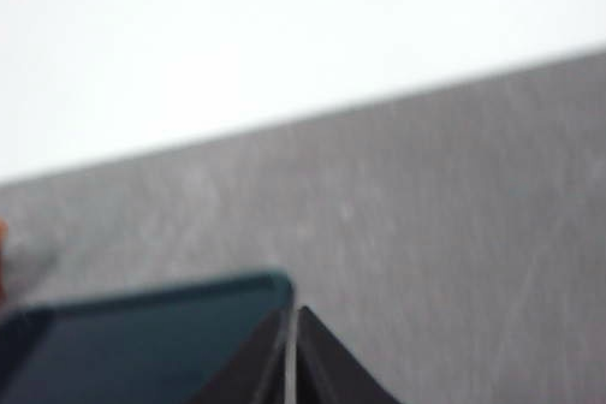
lateral delta fingertips to the black tray @ (97, 390)
In meters, please. Tell me briefly.
It's 0.129 meters to the left.

How far does the black tray @ (97, 390) lie from the point of view of this shot in meters? Tell me briefly.
The black tray @ (97, 390) sits about 0.370 meters away.

